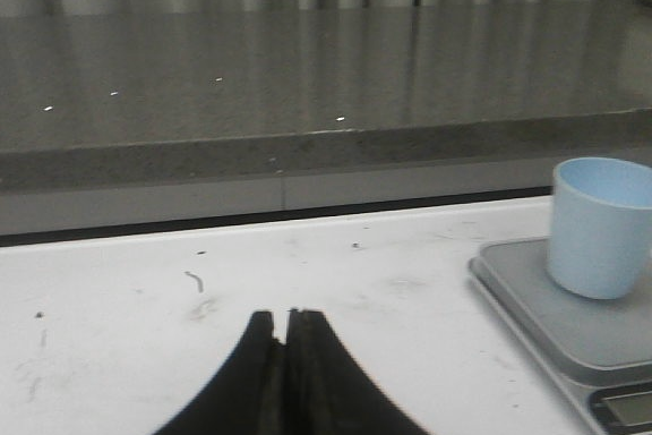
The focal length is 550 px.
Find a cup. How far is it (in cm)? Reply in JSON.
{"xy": [600, 240], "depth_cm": 36.7}
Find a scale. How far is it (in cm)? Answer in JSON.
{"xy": [592, 344], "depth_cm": 36.0}
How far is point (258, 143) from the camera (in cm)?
52.0
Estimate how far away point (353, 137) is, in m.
0.534
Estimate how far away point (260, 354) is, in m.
0.101
